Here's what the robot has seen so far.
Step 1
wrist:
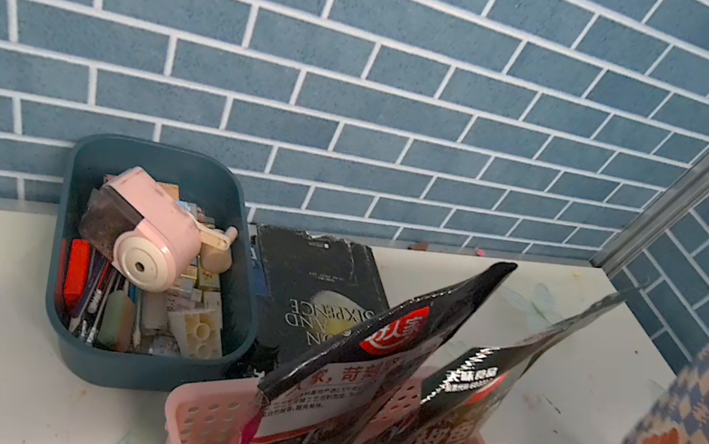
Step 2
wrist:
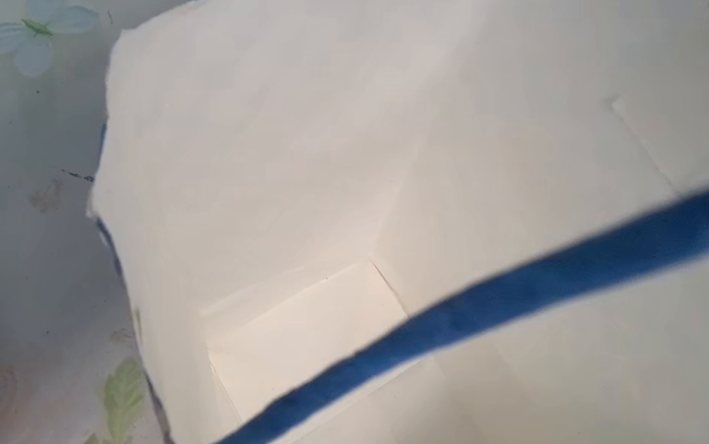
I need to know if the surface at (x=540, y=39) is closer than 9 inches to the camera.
Yes.
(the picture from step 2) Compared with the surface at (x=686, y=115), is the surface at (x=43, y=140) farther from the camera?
Yes.
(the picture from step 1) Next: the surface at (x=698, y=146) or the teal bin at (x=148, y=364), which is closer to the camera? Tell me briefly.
Should be the teal bin at (x=148, y=364).
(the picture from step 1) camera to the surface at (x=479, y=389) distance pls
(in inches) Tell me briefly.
The surface at (x=479, y=389) sits about 8.8 inches away.
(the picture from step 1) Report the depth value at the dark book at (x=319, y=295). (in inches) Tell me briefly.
The camera is 20.7 inches from the dark book at (x=319, y=295).
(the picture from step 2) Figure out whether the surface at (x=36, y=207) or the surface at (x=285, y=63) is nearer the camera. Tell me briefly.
The surface at (x=285, y=63) is the nearer one.
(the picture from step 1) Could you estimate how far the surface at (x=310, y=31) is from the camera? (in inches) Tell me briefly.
19.3 inches or so.
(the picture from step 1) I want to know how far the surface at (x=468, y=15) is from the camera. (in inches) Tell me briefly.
About 21.0 inches from the camera.
